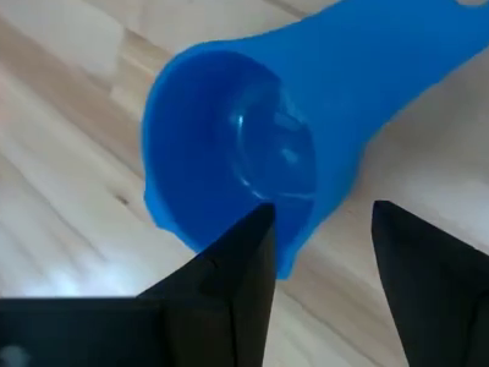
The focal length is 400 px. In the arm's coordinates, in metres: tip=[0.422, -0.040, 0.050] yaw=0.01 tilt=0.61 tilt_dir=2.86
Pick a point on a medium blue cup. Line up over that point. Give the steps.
Medium blue cup: pixel (270, 103)
Going straight down, the gripper lands at: (392, 178)
Gap right in the picture: about -0.051 m
Gap up in the picture: about 0.029 m
Picture right, in the arm's axes = (cos(yaw), sin(yaw)) = (cos(0.01), sin(0.01)) = (1.000, 0.010)
Picture up, in the arm's axes = (-sin(yaw), cos(yaw)) = (-0.010, 1.000)
Move = gap right * picture right + gap up * picture up = -0.051 * (1.000, 0.010) + 0.029 * (-0.010, 1.000) = (-0.051, 0.028) m
Target = tip + move = (0.422, -0.040) + (-0.051, 0.028) = (0.371, -0.012) m
Length of the move = sqrt((-0.051)^2 + 0.028^2) = 0.058 m
Lined up before moving (within 0.02 m)? 0.058 >= 0.02, so no
